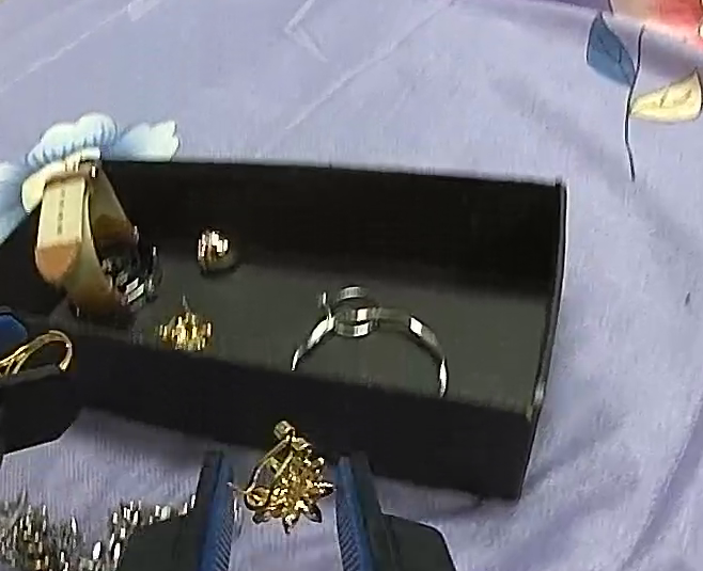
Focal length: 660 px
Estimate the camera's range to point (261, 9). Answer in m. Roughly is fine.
Point (261, 9) sits about 0.44 metres away.
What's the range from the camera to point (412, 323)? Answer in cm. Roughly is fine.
22 centimetres from the camera.
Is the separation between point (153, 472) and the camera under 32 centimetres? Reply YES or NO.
YES.
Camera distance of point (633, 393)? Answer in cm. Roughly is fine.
Estimated at 19 centimetres.
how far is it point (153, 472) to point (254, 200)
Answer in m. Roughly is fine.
Around 0.11 metres, point to point.
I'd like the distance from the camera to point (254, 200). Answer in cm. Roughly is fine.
About 25 centimetres.
